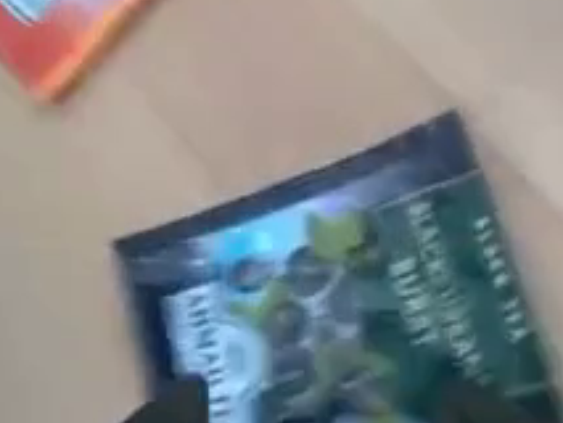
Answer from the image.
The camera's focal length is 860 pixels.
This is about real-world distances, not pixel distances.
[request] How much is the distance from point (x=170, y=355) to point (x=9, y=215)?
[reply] 5.7 centimetres
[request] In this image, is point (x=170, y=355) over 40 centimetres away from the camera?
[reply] No
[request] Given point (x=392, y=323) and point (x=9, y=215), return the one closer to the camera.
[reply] Point (x=392, y=323)
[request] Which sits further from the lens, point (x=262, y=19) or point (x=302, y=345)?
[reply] Point (x=262, y=19)
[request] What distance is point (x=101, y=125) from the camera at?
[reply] 20.0 centimetres
